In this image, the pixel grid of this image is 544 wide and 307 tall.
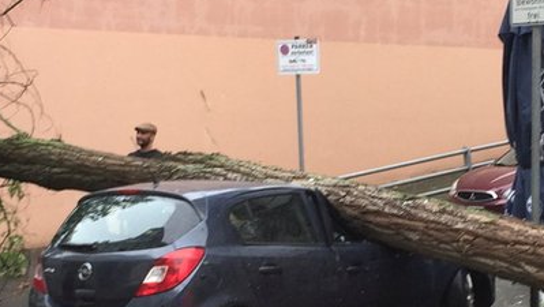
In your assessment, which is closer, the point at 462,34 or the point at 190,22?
the point at 190,22

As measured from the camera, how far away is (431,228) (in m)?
8.83

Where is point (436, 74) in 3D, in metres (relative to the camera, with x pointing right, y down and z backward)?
(3.01, -1.44, -21.98)

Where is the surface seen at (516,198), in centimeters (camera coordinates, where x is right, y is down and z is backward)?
(198, 36, -978)

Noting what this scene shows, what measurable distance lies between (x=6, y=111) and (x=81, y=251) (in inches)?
318

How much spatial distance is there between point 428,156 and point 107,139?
6.50 metres

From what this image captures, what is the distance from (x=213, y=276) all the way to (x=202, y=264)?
4.6 inches

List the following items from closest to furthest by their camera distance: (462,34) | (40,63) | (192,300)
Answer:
(192,300), (40,63), (462,34)

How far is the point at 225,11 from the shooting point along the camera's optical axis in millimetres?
18836

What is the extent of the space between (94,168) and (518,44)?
4.12 m

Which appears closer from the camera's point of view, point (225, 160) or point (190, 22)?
point (225, 160)

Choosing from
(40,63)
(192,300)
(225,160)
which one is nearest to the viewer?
(192,300)

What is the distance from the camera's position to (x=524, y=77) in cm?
923

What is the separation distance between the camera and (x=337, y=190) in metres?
9.35

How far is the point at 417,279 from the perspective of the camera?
9510 millimetres

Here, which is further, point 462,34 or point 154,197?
point 462,34

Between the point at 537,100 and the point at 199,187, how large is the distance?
248cm

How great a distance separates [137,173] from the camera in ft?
36.2

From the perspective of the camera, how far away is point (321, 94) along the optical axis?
66.1 feet

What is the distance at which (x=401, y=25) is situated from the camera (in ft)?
70.0

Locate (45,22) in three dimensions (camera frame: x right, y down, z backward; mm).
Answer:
(-3106, -1797, -16541)

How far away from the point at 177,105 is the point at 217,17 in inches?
62.9

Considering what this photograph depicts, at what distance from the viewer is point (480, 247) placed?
8.52 meters
